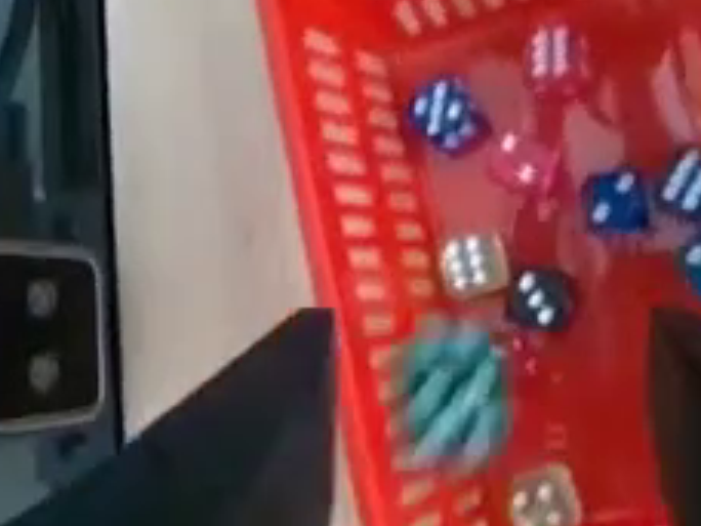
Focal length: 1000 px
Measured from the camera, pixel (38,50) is 280 mm away.
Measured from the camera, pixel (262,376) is 89 mm away.
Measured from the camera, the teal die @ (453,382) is 230 mm away.
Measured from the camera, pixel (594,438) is 235 mm away.
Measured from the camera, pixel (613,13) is 234 mm away.
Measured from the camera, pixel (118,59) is 287 mm away.
